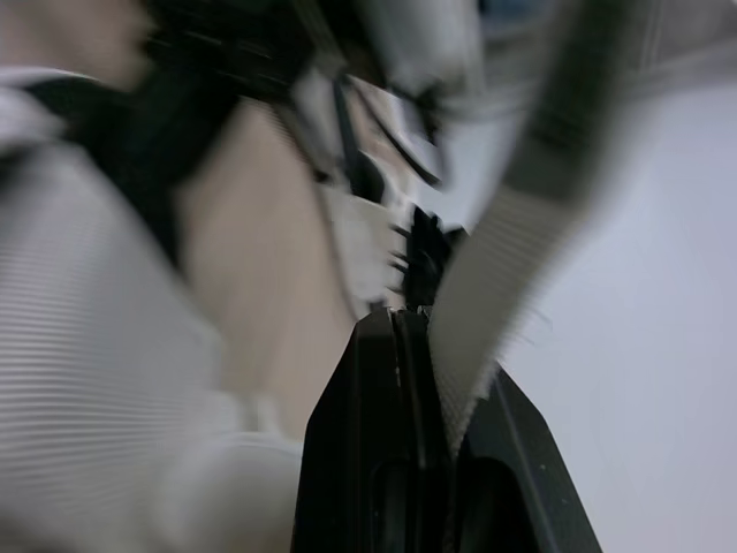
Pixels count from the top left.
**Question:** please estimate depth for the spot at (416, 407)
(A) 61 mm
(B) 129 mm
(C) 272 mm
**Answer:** (A)

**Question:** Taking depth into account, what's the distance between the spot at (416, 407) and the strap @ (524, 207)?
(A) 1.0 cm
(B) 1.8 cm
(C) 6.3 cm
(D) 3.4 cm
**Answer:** (D)

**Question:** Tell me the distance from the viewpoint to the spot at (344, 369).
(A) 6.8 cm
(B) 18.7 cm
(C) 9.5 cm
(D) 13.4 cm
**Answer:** (A)

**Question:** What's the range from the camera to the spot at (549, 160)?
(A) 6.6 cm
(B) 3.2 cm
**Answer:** (A)

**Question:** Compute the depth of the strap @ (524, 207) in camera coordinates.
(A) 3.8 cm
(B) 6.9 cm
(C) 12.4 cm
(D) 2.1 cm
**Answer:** (B)

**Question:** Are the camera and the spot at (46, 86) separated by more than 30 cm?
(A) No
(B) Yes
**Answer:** (A)

